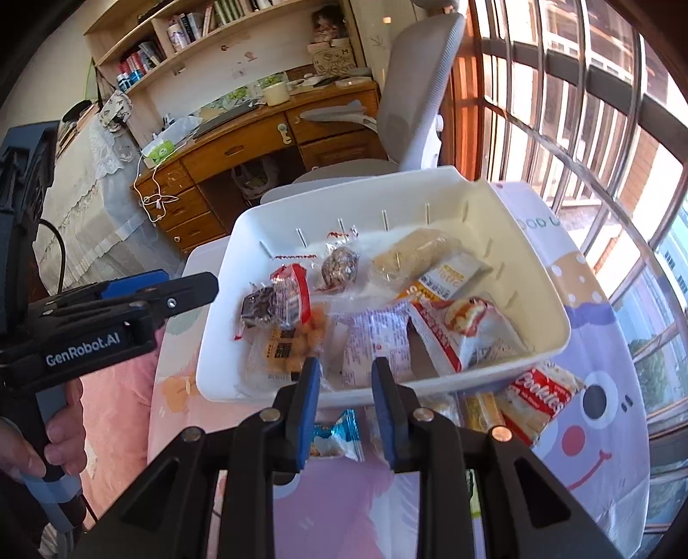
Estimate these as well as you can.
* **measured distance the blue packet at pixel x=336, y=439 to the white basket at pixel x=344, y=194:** 268 millimeters
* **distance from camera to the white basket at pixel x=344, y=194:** 306 millimeters
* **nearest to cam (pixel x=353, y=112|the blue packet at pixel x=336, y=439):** The blue packet at pixel x=336, y=439
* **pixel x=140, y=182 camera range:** 840 millimeters
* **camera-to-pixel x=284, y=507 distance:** 193 millimeters
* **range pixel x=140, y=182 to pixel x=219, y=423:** 1179 millimeters
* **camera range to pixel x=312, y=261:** 348 millimeters
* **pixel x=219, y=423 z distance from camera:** 258 millimeters
